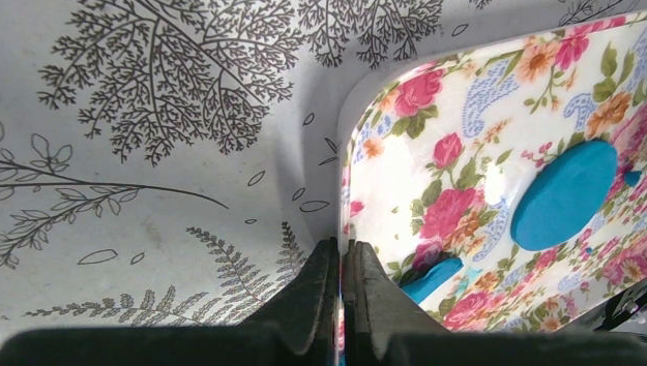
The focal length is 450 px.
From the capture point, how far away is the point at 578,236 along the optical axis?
24.1 centimetres

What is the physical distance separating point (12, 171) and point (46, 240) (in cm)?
1.9

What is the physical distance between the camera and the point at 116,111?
96 millimetres

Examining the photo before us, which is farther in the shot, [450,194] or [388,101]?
[450,194]

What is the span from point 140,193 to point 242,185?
2.5 cm

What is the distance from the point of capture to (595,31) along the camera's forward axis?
5.35 inches

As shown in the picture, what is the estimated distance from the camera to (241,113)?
109mm

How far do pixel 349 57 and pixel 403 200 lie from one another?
57 millimetres

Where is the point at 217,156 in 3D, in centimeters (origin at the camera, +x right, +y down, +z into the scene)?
(-2.6, -0.6, 11.3)

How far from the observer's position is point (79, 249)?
0.363ft

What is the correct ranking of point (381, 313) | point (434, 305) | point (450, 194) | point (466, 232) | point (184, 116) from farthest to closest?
point (434, 305) → point (466, 232) → point (450, 194) → point (184, 116) → point (381, 313)

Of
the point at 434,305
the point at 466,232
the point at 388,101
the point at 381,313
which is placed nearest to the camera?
the point at 381,313

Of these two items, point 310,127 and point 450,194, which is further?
point 450,194

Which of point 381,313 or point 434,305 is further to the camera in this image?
point 434,305

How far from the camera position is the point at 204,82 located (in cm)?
10.1

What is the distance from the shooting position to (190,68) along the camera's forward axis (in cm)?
9.8

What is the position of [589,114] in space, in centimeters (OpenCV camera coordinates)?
(10.9, -2.8, 17.4)

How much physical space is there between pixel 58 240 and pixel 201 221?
33 mm

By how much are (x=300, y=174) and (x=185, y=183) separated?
3.2cm

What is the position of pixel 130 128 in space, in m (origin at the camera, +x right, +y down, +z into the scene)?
(-0.042, -0.012, 0.100)

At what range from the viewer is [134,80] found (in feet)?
0.309

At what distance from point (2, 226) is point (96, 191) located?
0.020 metres

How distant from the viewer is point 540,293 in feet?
0.867
